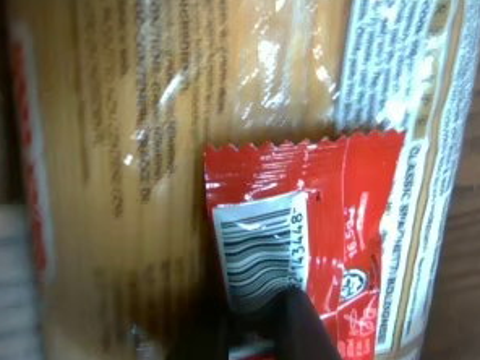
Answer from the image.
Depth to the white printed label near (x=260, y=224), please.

Approximately 8 centimetres

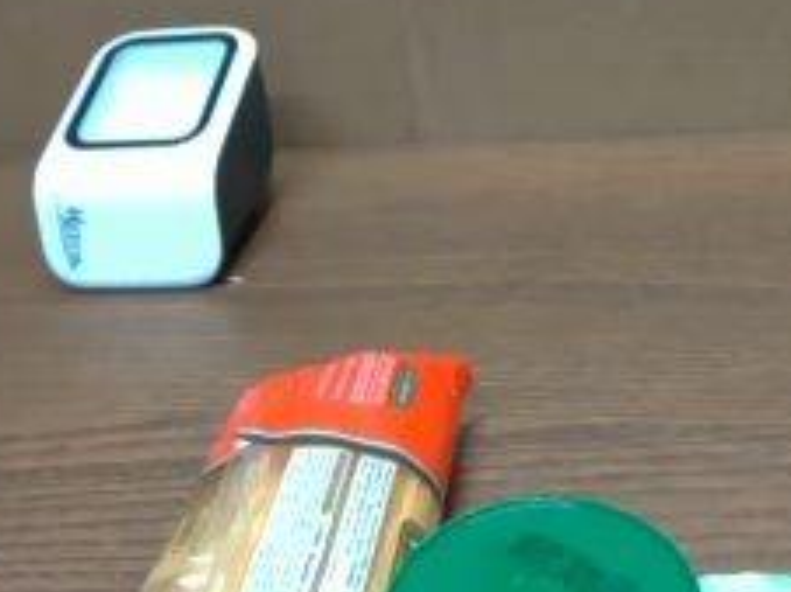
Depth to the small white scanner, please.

Approximately 51 centimetres

